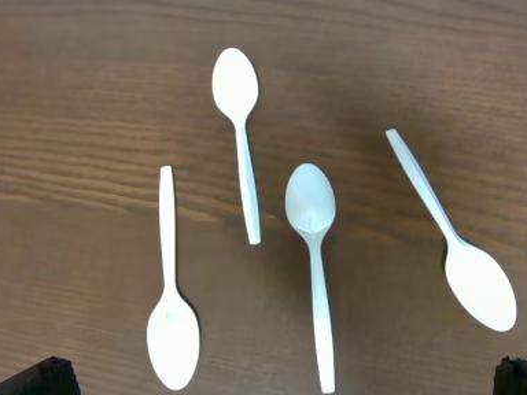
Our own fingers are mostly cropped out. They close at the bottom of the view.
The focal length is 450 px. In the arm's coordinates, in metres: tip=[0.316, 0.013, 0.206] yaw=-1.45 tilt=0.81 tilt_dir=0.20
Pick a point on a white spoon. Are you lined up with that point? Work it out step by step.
White spoon: at (172, 328)
Spot straight below the gripper: (303, 387)
Error right in the picture ≈ -0.093 m
Error up in the picture ≈ 0.039 m
Picture right, in the arm's axes = (cos(yaw), sin(yaw)) = (cos(-1.45), sin(-1.45)) = (0.121, -0.993)
Picture up, in the arm's axes = (-sin(yaw), cos(yaw)) = (0.993, 0.121)
Move = error right * picture right + error up * picture up = -0.093 * (0.121, -0.993) + 0.039 * (0.993, 0.121) = (0.027, 0.097) m
Target = tip + move = (0.316, 0.013) + (0.027, 0.097) = (0.343, 0.110) m
Length of the move = sqrt(0.027^2 + 0.097^2) = 0.101 m
Lined up (within 0.02 m)? 0.101 >= 0.02, so no
